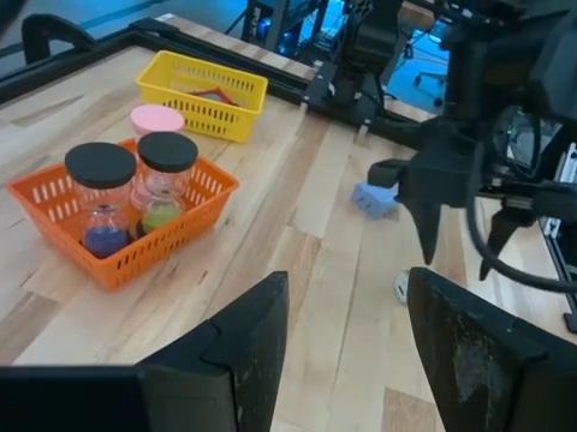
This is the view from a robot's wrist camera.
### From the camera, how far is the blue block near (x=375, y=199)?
47.5 centimetres

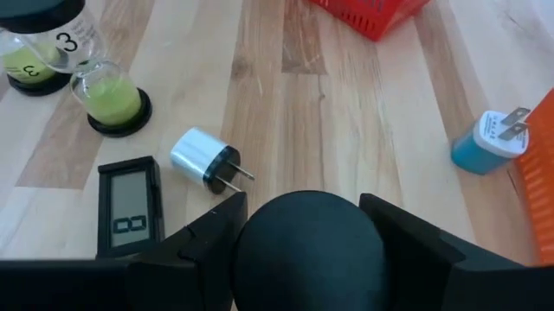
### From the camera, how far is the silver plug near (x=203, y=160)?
17.1 centimetres

